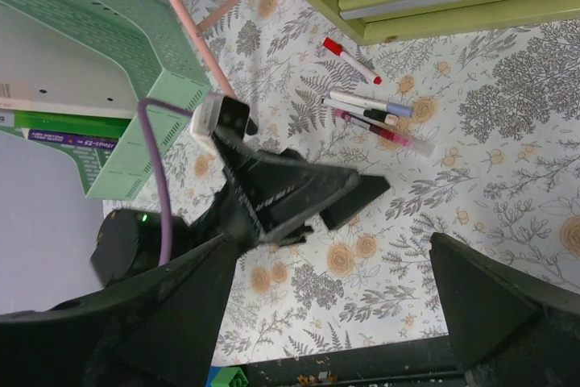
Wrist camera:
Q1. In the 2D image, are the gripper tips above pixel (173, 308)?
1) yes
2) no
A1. 1

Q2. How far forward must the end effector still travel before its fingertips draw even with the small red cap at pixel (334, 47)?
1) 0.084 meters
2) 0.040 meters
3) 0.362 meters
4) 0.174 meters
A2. 3

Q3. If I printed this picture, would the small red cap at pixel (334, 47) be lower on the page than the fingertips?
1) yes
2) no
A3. 2

